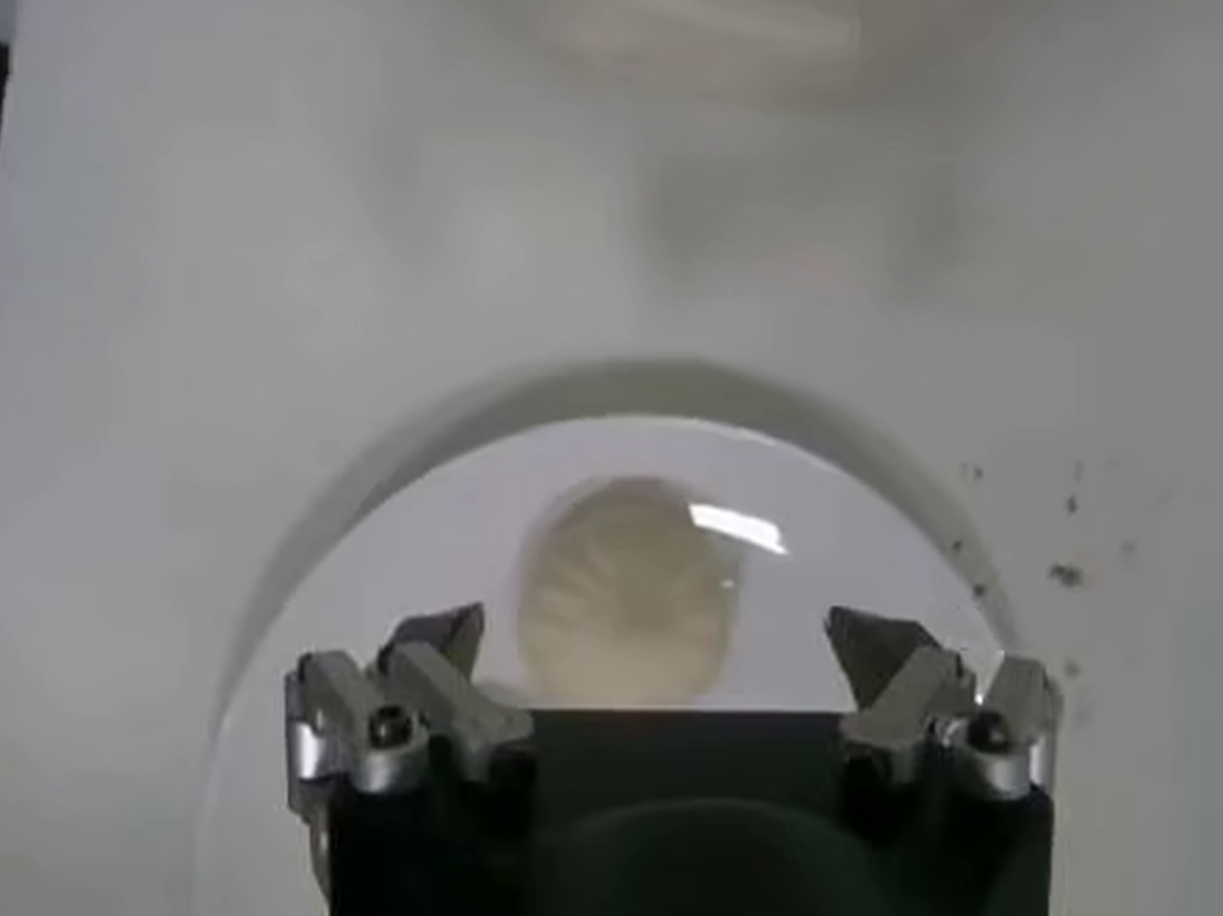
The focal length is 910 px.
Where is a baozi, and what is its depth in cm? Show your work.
Position in the image: (626, 590)
Opposite edges: (524, 593), (731, 593)
Apparent size = 731 - 524 = 207 px
Real size ≈ 8.0 cm
Distance = focal length × real size / apparent size = 910 × 8.0 / 207 = 35.2 cm
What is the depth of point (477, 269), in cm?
35.8
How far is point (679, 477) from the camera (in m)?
0.344
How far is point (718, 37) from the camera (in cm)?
37.3
